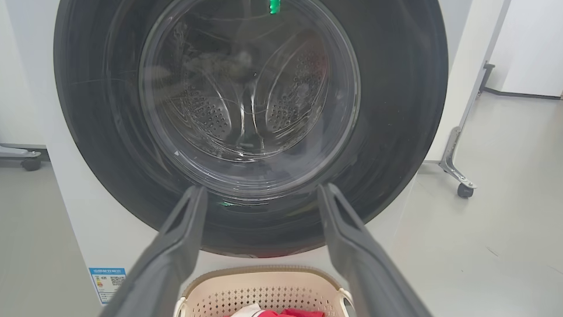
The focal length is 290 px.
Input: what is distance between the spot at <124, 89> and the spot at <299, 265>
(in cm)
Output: 41.5 cm
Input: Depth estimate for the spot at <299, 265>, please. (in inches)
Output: 21.2 in
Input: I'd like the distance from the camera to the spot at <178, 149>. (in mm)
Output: 431 mm
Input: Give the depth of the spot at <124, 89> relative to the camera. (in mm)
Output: 355 mm
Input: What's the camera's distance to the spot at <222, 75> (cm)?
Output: 41.6 cm
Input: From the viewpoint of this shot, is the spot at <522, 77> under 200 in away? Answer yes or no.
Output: yes
